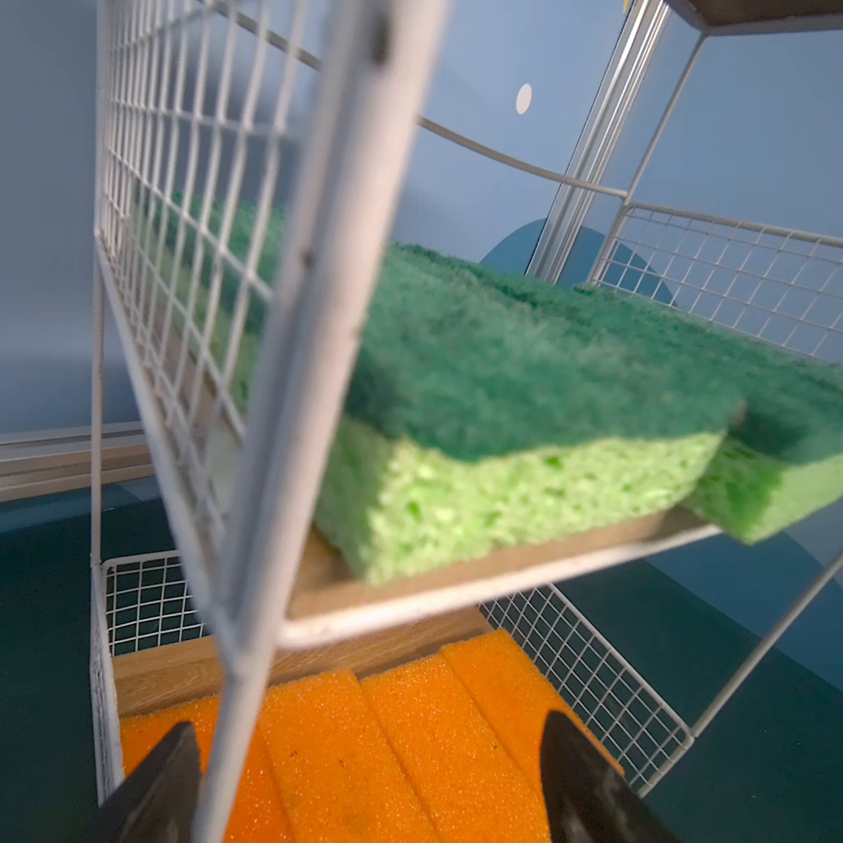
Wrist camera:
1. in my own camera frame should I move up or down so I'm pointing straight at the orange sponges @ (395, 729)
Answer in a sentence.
In the wrist camera image, pointing straight at the orange sponges @ (395, 729) requires the gripper to move down.
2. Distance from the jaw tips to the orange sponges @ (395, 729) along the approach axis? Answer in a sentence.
To be level with the orange sponges @ (395, 729), the gripper must still advance 116 millimeters.
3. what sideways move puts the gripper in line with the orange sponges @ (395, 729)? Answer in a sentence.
The TCP must translate sideways to align with the orange sponges @ (395, 729), by 15 millimeters right.
